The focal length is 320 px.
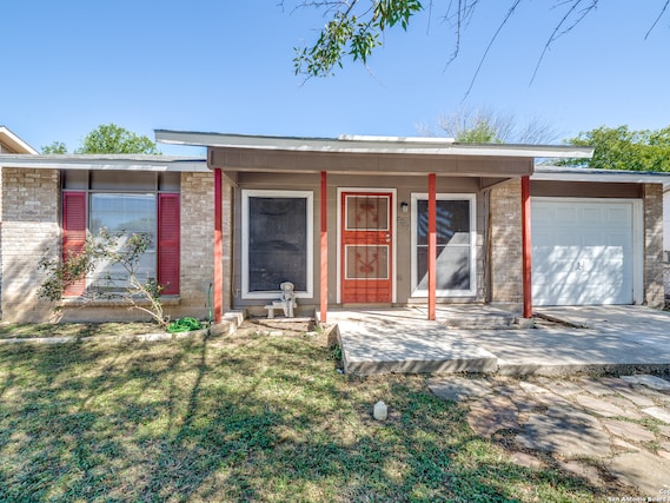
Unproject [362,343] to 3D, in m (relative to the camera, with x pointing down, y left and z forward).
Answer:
(1.11, -0.33, 3.92)

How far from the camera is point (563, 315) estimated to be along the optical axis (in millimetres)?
5634

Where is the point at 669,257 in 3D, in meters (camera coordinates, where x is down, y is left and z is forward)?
(0.17, -9.99, 9.77)

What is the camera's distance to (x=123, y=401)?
2783 millimetres

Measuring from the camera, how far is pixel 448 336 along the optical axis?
13.9 ft

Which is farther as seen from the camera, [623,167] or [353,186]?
[623,167]

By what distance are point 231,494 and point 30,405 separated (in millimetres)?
2235

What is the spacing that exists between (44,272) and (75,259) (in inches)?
49.7

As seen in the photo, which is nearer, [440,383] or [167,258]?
[440,383]

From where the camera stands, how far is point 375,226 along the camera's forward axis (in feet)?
20.1

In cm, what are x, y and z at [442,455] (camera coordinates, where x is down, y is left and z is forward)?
(128, -67, 204)

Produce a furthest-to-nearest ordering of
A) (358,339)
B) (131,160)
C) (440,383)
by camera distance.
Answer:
1. (131,160)
2. (358,339)
3. (440,383)

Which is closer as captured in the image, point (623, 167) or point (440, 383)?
point (440, 383)

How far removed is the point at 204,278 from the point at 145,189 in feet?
6.35

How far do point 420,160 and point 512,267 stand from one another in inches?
125

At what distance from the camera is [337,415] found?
2.56m

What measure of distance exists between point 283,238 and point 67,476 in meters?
4.50

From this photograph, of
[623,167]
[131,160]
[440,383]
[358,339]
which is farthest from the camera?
[623,167]

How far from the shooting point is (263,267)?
600 cm

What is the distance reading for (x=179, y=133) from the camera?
13.7 feet

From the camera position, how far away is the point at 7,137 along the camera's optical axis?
34.4ft

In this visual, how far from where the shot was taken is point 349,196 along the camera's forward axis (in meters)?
6.09

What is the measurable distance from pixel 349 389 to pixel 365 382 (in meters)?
0.23
